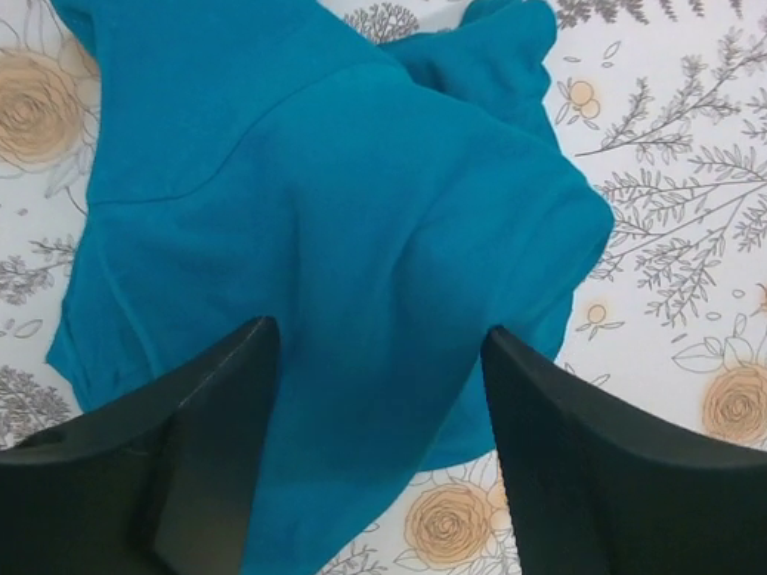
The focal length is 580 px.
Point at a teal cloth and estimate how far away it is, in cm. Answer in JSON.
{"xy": [380, 198], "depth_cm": 14.1}
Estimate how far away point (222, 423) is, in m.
0.101
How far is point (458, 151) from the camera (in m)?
0.146
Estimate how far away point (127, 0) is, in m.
0.166
